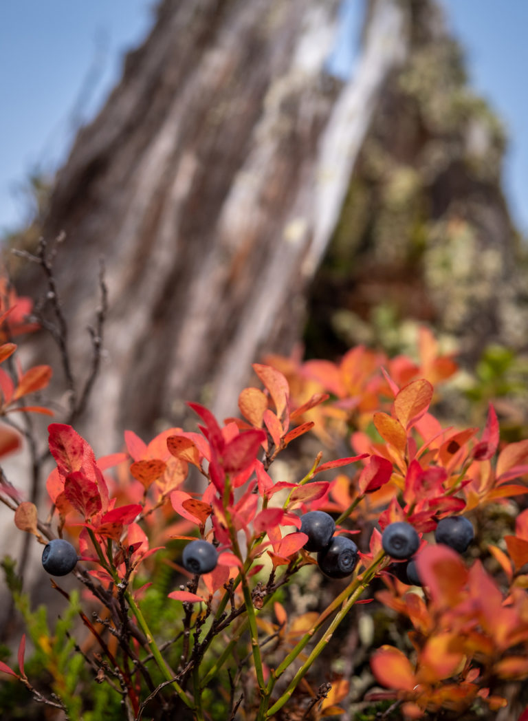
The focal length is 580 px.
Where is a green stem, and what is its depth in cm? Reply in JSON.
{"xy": [320, 644], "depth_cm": 11.3}
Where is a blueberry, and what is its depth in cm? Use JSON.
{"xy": [338, 557], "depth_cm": 12.1}
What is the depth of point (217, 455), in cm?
10.5
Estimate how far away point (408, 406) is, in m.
0.122
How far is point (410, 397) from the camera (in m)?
0.121
